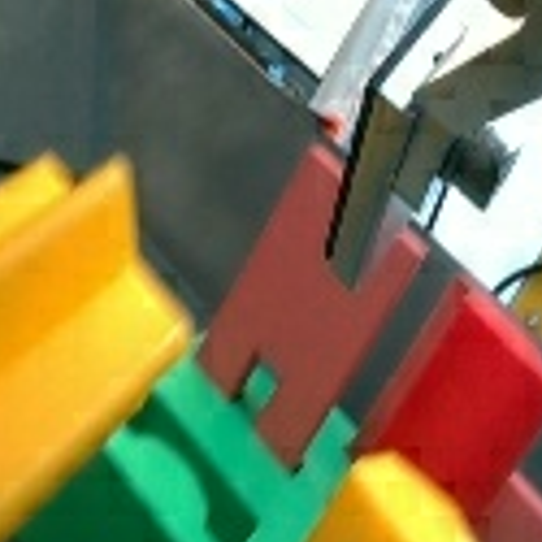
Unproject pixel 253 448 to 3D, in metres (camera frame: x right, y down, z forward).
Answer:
(-0.009, 0.062, 0.325)

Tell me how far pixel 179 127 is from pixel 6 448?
0.49 meters

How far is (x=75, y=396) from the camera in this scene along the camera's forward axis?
0.432 feet

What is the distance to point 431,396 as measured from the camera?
308 mm

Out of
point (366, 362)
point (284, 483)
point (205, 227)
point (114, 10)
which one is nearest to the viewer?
point (284, 483)

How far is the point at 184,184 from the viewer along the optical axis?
23.11 inches

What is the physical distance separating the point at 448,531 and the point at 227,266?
1.105 ft

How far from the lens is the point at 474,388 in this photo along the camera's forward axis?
0.979ft

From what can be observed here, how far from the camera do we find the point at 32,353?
0.434ft

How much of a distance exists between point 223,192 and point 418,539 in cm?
37.8

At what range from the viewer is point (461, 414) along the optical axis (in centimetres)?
30.0

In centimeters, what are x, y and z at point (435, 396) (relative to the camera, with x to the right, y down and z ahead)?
(6.9, 4.0, 30.7)

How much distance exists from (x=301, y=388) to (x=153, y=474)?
99 mm

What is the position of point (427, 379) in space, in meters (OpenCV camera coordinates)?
(0.067, 0.035, 0.313)

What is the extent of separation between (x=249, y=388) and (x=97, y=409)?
24.3 cm

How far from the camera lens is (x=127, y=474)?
23.8cm

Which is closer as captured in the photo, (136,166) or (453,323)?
(453,323)

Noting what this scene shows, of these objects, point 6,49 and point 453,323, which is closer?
point 453,323

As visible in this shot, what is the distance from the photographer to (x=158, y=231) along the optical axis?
58.5cm

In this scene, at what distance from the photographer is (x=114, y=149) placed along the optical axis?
1.982 feet

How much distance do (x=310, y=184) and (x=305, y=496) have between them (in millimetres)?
110

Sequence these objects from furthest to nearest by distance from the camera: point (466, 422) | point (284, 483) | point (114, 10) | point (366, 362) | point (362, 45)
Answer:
1. point (362, 45)
2. point (114, 10)
3. point (366, 362)
4. point (284, 483)
5. point (466, 422)

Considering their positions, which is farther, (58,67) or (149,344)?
(58,67)
